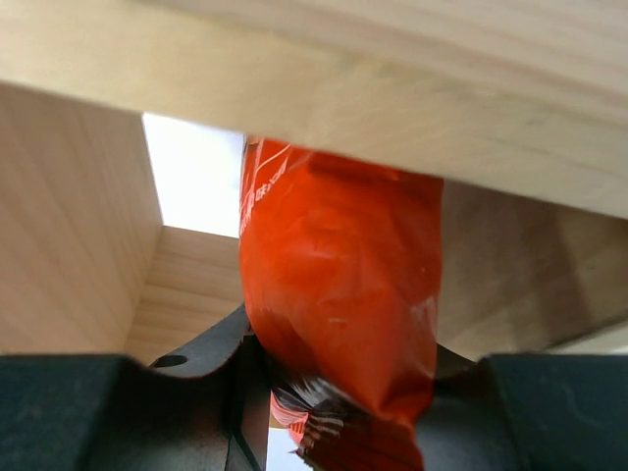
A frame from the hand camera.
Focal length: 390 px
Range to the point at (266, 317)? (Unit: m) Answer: 0.083 meters
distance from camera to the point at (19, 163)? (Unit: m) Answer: 0.175 meters
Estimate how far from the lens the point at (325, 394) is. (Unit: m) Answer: 0.077 meters
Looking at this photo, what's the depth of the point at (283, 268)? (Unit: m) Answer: 0.079 meters
